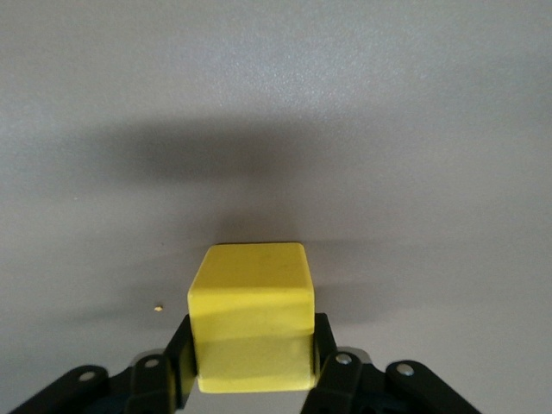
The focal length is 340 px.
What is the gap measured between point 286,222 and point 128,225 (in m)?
0.082

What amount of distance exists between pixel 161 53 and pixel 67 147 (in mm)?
65

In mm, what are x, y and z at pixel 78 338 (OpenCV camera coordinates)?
(-114, 75, 189)

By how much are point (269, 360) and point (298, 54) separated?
0.441ft

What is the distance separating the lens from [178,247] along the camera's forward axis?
176 millimetres

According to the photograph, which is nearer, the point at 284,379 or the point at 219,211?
the point at 284,379

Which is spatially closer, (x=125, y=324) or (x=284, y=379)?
(x=284, y=379)

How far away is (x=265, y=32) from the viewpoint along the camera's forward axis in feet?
0.490

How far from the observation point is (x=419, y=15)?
14.9 centimetres

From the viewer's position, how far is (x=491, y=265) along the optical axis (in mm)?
183

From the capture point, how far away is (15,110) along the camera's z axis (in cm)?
15.6

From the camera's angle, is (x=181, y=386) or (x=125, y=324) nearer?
(x=181, y=386)

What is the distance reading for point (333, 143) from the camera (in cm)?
16.3

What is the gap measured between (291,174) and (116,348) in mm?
142

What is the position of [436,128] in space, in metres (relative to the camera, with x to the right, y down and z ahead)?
(0.078, -0.039, 0.162)

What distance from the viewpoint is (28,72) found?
151 mm

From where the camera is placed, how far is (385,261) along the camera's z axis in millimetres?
181

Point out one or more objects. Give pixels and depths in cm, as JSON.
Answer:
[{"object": "yellow block", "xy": [251, 311], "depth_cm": 13.1}]
